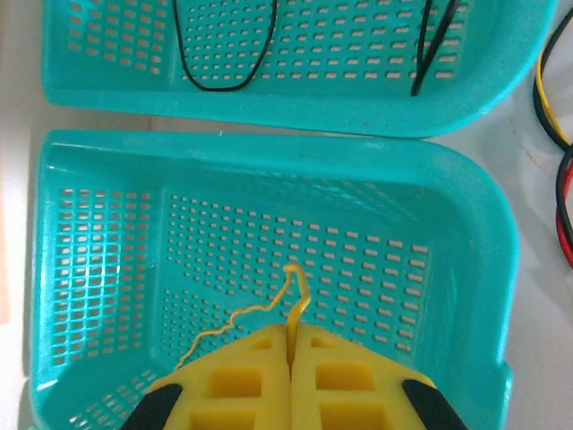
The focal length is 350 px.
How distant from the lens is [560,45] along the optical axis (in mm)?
171

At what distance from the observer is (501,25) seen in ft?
0.32

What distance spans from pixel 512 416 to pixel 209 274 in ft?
0.79

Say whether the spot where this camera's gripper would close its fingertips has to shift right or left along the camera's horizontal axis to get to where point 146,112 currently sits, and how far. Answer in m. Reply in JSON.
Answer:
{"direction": "left", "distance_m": 0.082}

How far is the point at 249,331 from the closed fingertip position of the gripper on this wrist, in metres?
0.21

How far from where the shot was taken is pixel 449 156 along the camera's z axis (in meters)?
0.11

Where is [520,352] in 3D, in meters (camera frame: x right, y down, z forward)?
(0.123, 0.073, 0.183)

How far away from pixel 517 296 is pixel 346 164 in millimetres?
130

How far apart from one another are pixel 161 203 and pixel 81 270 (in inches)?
3.73

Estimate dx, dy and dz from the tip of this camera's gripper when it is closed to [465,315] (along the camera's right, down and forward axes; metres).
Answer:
(0.052, -0.004, 0.012)

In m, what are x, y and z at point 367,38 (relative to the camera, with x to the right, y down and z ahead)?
(0.052, -0.114, 0.228)

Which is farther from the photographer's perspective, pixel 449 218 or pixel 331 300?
pixel 331 300

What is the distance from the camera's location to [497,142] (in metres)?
0.19

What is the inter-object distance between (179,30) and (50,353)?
32.3 cm

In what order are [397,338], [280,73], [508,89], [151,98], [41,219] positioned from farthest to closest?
[41,219] → [280,73] → [397,338] → [151,98] → [508,89]

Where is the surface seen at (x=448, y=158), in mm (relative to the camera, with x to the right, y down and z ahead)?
(49, -17, 106)

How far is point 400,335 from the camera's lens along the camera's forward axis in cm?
21.9

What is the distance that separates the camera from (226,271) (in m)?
0.31

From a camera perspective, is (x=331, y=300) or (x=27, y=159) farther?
(x=27, y=159)

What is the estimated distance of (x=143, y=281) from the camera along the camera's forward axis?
0.36m

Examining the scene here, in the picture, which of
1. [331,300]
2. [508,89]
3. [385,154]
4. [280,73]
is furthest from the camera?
[280,73]

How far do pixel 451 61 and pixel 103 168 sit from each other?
282 mm

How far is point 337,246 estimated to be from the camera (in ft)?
0.80

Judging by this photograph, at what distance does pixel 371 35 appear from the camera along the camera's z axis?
0.744 feet

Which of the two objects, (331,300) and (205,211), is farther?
(205,211)

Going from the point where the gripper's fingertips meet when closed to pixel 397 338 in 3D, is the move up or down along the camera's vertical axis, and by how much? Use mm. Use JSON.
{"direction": "down", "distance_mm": 42}

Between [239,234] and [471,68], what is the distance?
0.731 ft
